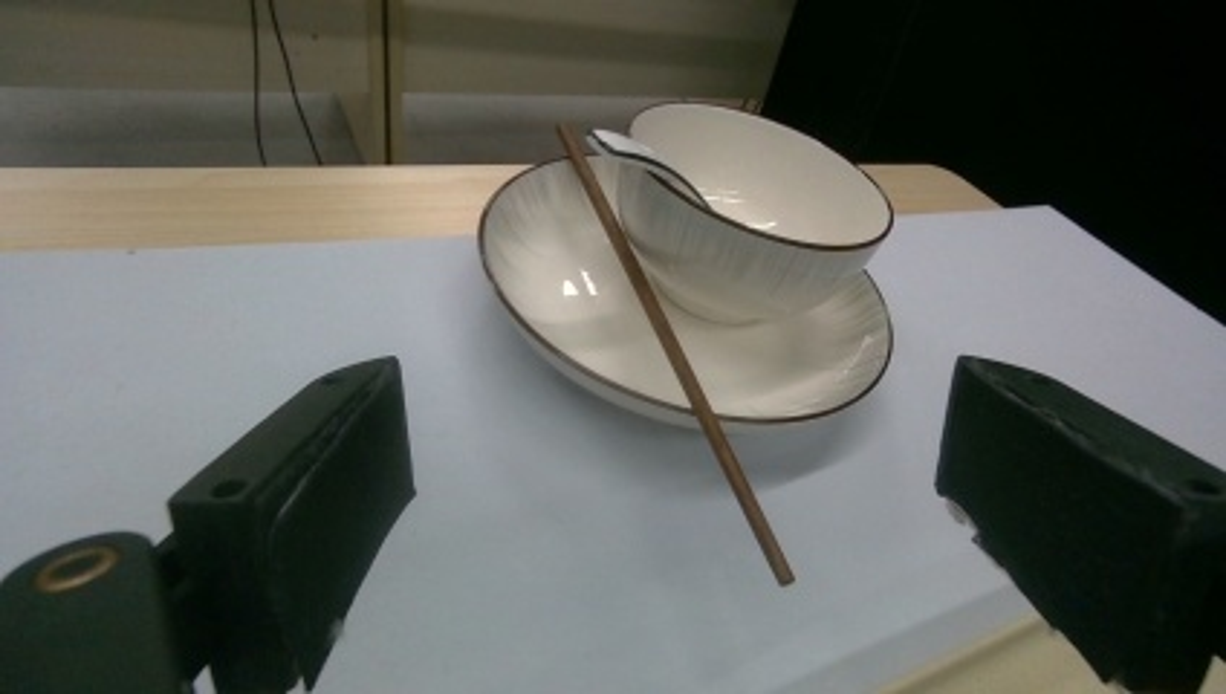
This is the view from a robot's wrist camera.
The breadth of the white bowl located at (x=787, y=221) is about 10 cm.
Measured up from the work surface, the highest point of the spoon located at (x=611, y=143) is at 9 cm.
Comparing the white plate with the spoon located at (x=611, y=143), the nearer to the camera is the spoon.
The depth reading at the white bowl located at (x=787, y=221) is 29 cm.
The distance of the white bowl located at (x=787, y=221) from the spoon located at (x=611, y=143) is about 12 cm.
